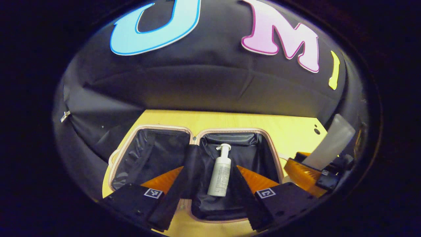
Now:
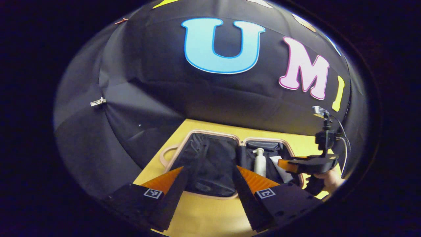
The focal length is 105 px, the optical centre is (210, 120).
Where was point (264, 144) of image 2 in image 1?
[231, 137]
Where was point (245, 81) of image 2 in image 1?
[186, 51]
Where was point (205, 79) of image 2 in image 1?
[136, 62]
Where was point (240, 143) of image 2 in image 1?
[192, 140]
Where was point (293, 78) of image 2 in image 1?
[265, 39]
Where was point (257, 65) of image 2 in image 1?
[200, 26]
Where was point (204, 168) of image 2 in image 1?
[148, 175]
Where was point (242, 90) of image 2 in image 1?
[185, 64]
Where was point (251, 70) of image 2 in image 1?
[192, 34]
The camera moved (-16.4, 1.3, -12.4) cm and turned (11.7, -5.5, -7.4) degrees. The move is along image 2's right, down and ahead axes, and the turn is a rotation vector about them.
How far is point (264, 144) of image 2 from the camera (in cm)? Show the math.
In image 1: (231, 137)
Lens distortion: too large to triangulate
Depth ≈ 43.1 cm
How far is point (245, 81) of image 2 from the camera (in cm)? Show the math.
In image 1: (186, 51)
Lens distortion: too large to triangulate
Depth ≈ 38.9 cm
